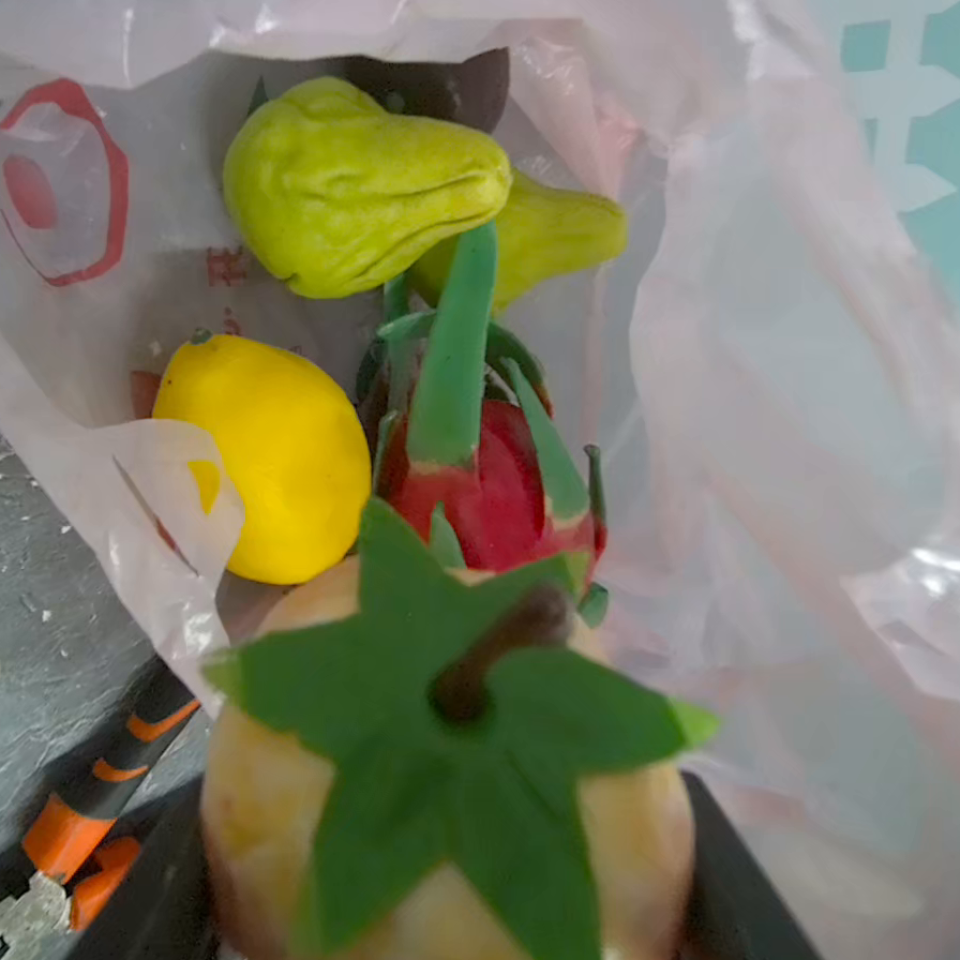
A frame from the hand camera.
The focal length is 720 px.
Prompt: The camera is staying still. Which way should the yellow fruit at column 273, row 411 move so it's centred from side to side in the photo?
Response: right

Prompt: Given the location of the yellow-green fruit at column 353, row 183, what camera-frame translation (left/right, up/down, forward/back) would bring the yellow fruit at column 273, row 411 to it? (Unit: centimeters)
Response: 2.3 to the right, 6.4 up, 0.5 forward

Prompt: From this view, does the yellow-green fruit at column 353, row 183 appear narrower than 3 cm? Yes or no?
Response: no

